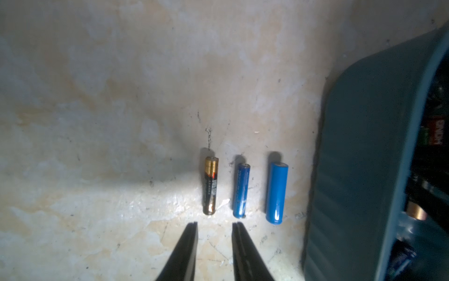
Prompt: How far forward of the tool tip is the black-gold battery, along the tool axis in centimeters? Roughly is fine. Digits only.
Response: 3

